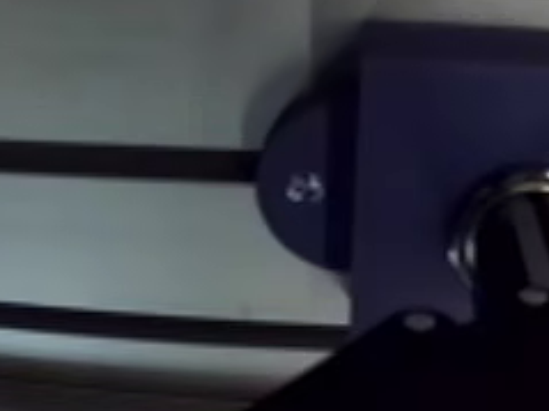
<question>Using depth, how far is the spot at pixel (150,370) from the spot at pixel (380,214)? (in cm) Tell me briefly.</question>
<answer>About 9.7 cm apart.</answer>
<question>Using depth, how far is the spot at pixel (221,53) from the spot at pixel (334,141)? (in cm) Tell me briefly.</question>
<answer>About 3.2 cm apart.</answer>
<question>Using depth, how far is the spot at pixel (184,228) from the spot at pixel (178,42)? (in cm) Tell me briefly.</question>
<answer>About 4.9 cm apart.</answer>
